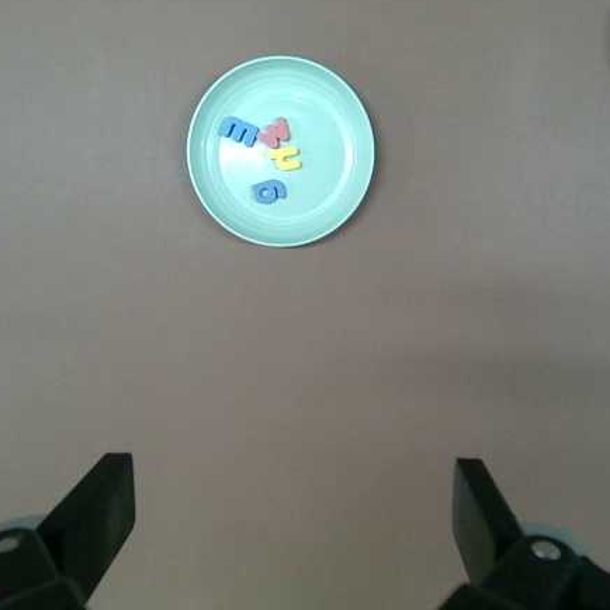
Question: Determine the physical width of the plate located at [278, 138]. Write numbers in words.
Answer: eight inches

